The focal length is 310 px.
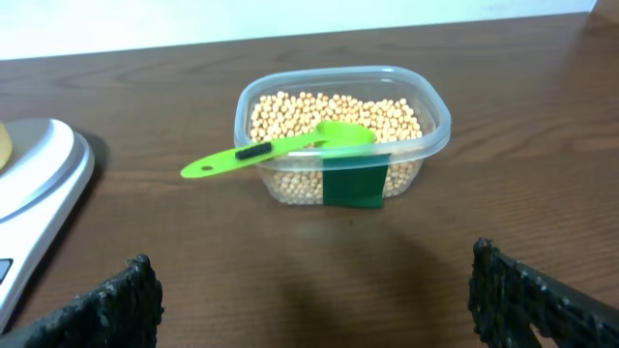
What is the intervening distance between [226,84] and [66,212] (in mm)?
247

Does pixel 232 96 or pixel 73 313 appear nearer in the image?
pixel 73 313

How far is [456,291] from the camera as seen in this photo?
0.682 ft

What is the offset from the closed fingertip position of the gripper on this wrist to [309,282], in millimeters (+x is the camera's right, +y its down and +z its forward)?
(2, 42, 124)

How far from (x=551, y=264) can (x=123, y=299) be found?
260 millimetres

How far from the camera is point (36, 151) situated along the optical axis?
276 millimetres

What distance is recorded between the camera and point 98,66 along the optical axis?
1.633 ft

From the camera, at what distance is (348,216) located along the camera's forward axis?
0.258 meters

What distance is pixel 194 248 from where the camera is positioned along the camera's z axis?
0.797ft

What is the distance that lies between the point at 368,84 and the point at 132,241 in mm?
243

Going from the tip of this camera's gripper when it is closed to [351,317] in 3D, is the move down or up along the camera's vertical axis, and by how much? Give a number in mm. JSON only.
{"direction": "down", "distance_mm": 58}

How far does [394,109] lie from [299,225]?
131mm

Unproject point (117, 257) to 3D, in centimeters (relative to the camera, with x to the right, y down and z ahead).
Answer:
(-14.6, 6.6, 24.1)

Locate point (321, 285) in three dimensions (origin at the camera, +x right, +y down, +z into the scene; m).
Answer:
(0.010, 0.078, 0.216)

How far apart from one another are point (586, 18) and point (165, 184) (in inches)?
27.84

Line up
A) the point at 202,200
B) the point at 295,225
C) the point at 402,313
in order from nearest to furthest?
the point at 402,313 → the point at 295,225 → the point at 202,200

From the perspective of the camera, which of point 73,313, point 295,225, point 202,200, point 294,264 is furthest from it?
point 202,200

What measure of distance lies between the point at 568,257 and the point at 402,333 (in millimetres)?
135

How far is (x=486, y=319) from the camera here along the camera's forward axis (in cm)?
8.0

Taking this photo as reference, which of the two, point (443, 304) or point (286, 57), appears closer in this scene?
point (443, 304)

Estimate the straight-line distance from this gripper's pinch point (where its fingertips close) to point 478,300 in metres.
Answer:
0.048

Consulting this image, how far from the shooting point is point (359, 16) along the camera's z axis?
1.752 feet

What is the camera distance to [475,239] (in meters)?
0.235

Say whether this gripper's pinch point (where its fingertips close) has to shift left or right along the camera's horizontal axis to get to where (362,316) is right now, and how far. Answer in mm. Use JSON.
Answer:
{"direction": "right", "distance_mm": 36}

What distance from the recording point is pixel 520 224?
0.241 meters

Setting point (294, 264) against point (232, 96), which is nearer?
point (294, 264)

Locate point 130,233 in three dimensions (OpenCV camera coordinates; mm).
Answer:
(-145, 50, 257)
